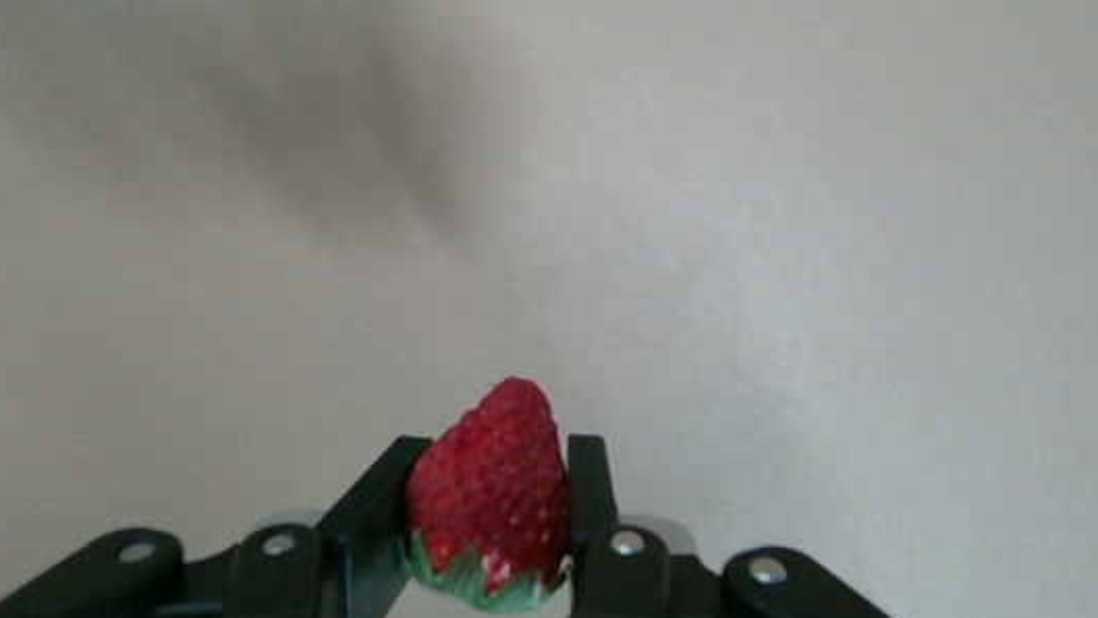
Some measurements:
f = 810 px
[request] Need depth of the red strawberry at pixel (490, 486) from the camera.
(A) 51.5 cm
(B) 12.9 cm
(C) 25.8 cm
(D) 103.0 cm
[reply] B
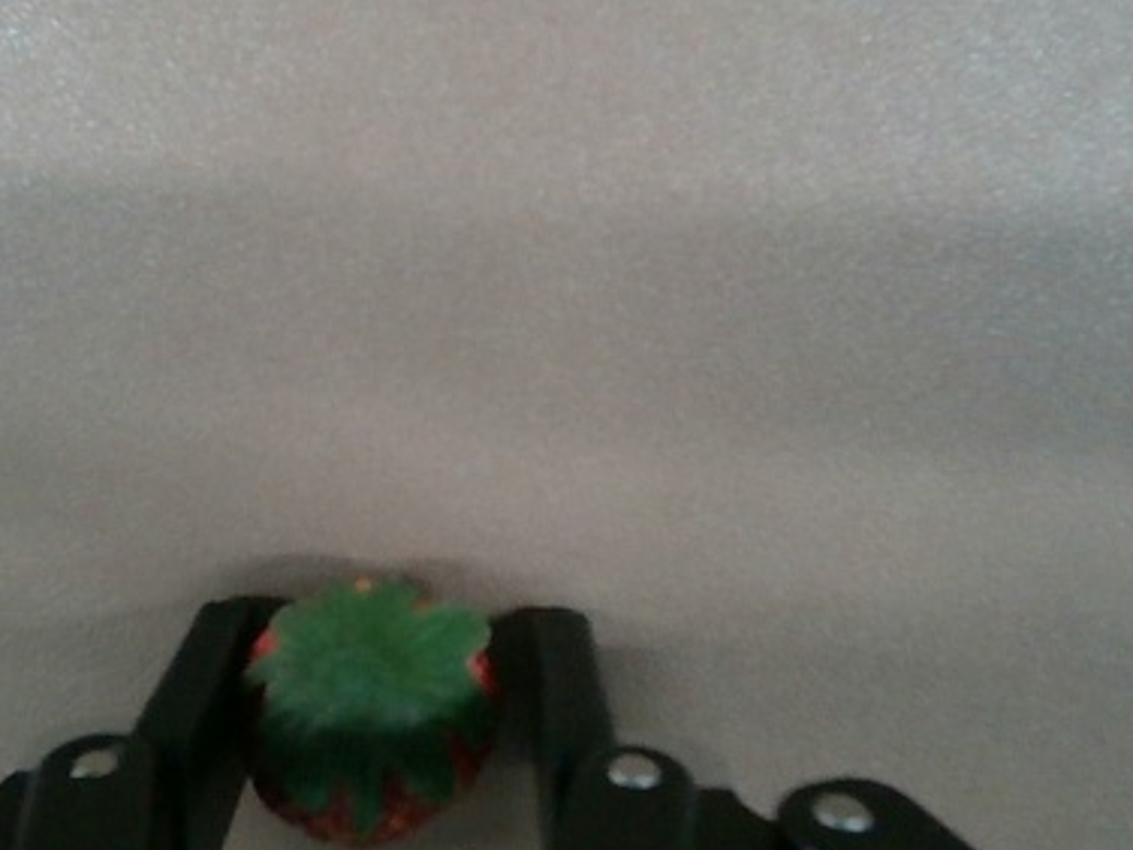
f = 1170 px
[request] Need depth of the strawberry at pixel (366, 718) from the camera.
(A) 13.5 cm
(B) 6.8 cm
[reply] A
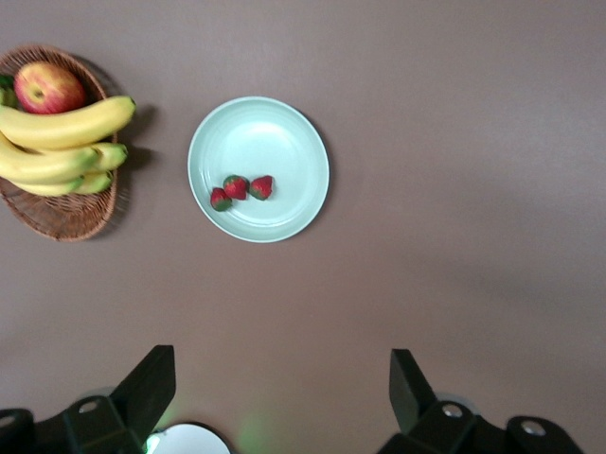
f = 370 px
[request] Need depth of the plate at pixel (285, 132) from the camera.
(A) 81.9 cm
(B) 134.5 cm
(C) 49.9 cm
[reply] C
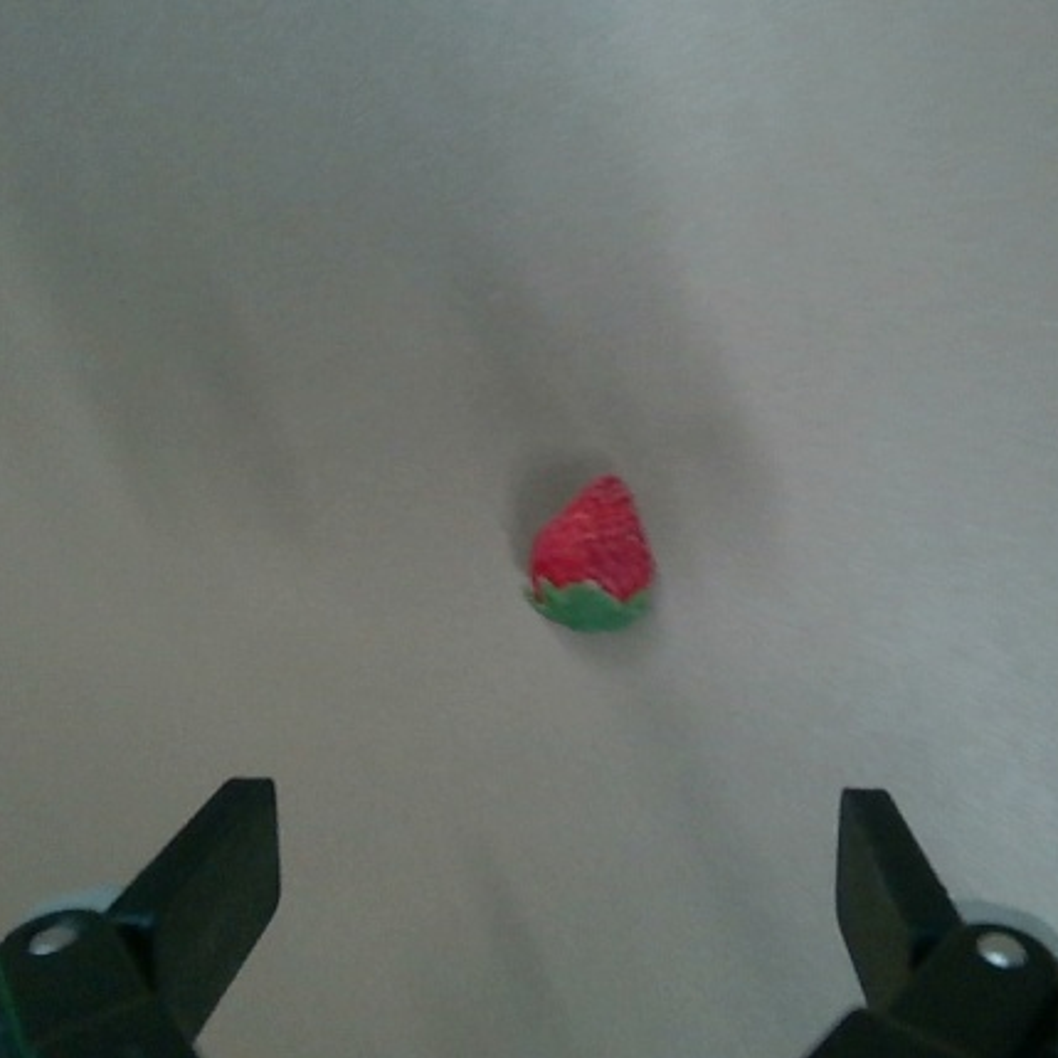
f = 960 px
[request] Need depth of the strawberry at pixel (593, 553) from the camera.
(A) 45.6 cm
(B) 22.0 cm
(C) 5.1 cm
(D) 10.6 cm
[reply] B
